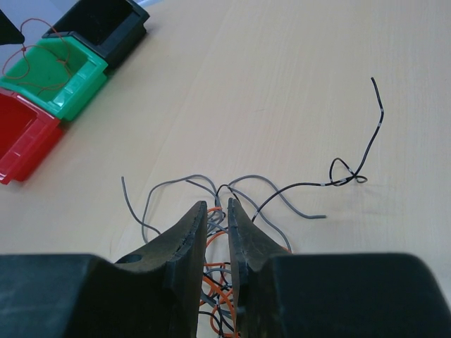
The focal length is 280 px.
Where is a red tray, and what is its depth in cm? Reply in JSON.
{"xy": [30, 132], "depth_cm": 40.9}
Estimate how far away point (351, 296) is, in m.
0.031
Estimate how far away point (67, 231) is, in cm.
32.0
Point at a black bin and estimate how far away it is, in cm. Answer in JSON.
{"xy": [106, 24], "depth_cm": 57.6}
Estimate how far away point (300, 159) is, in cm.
23.8
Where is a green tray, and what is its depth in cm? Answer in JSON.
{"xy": [66, 101], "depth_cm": 42.9}
